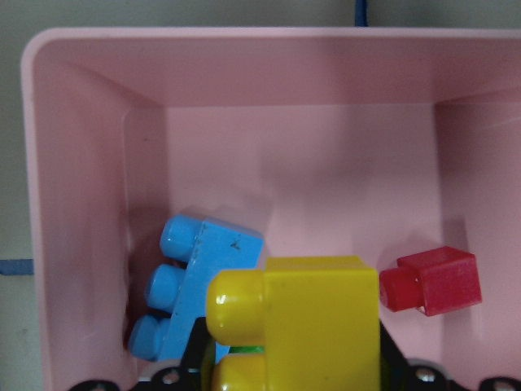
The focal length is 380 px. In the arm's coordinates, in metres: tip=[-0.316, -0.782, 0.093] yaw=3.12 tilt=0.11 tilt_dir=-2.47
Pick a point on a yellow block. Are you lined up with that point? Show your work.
Yellow block: pixel (310, 309)
Where the gripper would land: (291, 332)
Offset right in the picture ≈ 0.003 m
Offset up in the picture ≈ 0.019 m
Picture right, in the arm's axes = (cos(yaw), sin(yaw)) = (cos(3.12), sin(3.12)) = (-1.000, 0.022)
Picture up, in the arm's axes = (-sin(yaw), cos(yaw)) = (-0.022, -1.000)
Move = offset right × picture right + offset up × picture up = 0.003 × (-1.000, 0.022) + 0.019 × (-0.022, -1.000) = (-0.003, -0.019) m
Target = tip + move = (-0.316, -0.782) + (-0.003, -0.019) = (-0.319, -0.801) m
Distance to move = √((-0.003)² + (-0.019)²) = 0.019 m
Lined up (within 0.02 m)? 0.019 < 0.02, so yes
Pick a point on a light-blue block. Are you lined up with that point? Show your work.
Light-blue block: pixel (212, 244)
Where the gripper would land: (291, 332)
Offset right in the picture ≈ -0.036 m
Offset up in the picture ≈ 0.029 m
Picture right, in the arm's axes = (cos(yaw), sin(yaw)) = (cos(3.12), sin(3.12)) = (-1.000, 0.022)
Picture up, in the arm's axes = (-sin(yaw), cos(yaw)) = (-0.022, -1.000)
Move = offset right × picture right + offset up × picture up = -0.036 × (-1.000, 0.022) + 0.029 × (-0.022, -1.000) = (0.035, -0.030) m
Target = tip + move = (-0.316, -0.782) + (0.035, -0.030) = (-0.281, -0.812) m
Distance to move = √(0.035² + (-0.030)²) = 0.046 m
Lined up (within 0.02 m)? 0.046 ≥ 0.02, so no
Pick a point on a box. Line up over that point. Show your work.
Box: pixel (368, 142)
Where the gripper would land: (291, 332)
Offset right in the picture ≈ 0.064 m
Offset up in the picture ≈ 0.089 m
Picture right, in the arm's axes = (cos(yaw), sin(yaw)) = (cos(3.12), sin(3.12)) = (-1.000, 0.022)
Picture up, in the arm's axes = (-sin(yaw), cos(yaw)) = (-0.022, -1.000)
Move = offset right × picture right + offset up × picture up = 0.064 × (-1.000, 0.022) + 0.089 × (-0.022, -1.000) = (-0.066, -0.088) m
Target = tip + move = (-0.316, -0.782) + (-0.066, -0.088) = (-0.382, -0.870) m
Distance to move = √((-0.066)² + (-0.088)²) = 0.110 m
Lined up before the move (within 0.02 m)? 0.110 ≥ 0.02, so no
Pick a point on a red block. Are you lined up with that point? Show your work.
Red block: pixel (436, 281)
Where the gripper would land: (291, 332)
Offset right in the picture ≈ 0.096 m
Offset up in the picture ≈ 0.004 m
Picture right, in the arm's axes = (cos(yaw), sin(yaw)) = (cos(3.12), sin(3.12)) = (-1.000, 0.022)
Picture up, in the arm's axes = (-sin(yaw), cos(yaw)) = (-0.022, -1.000)
Move = offset right × picture right + offset up × picture up = 0.096 × (-1.000, 0.022) + 0.004 × (-0.022, -1.000) = (-0.096, -0.002) m
Target = tip + move = (-0.316, -0.782) + (-0.096, -0.002) = (-0.412, -0.784) m
Distance to move = √((-0.096)² + (-0.002)²) = 0.096 m
Lined up (within 0.02 m)? 0.096 ≥ 0.02, so no
